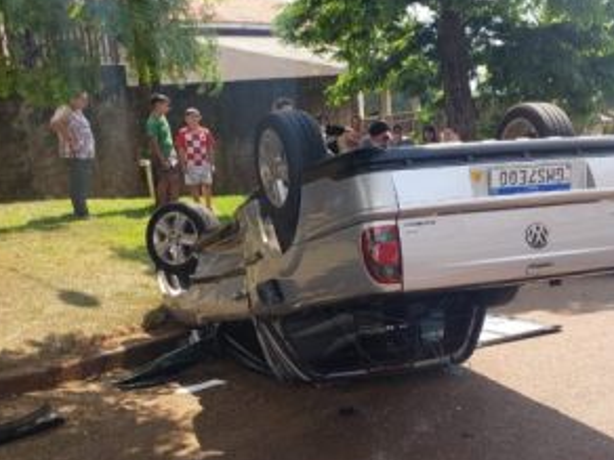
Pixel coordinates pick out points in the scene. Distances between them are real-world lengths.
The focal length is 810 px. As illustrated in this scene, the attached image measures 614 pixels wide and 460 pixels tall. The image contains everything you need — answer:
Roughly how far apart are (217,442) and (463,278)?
1855 millimetres

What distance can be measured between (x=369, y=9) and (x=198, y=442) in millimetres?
8992

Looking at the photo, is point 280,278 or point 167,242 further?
point 167,242

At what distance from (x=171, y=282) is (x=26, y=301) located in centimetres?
125

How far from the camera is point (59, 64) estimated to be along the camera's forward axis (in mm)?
6696

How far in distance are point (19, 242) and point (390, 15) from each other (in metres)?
6.14

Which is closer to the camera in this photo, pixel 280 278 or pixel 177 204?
pixel 280 278

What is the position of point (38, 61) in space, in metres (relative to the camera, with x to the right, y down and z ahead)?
(-2.03, -1.29, 6.74)

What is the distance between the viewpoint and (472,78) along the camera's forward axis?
14.3 meters

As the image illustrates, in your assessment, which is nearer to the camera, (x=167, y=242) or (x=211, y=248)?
(x=211, y=248)

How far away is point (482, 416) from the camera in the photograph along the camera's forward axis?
4780 mm

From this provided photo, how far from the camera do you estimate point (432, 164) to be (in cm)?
393

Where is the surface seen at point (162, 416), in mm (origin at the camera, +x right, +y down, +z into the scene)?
(-915, 1213, 5374)

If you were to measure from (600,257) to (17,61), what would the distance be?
4830 mm

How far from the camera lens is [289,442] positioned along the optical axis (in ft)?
15.4

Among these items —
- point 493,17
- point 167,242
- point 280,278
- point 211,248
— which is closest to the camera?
point 280,278

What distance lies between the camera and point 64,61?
668cm

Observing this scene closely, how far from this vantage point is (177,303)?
6.65 metres

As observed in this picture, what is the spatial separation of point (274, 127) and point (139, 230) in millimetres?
6099

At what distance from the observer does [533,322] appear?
23.0 ft

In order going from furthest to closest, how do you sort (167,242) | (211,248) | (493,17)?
(493,17) → (167,242) → (211,248)

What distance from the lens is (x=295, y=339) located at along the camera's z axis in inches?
194

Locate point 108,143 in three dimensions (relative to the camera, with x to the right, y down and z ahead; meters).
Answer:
(-3.47, -1.51, 15.26)
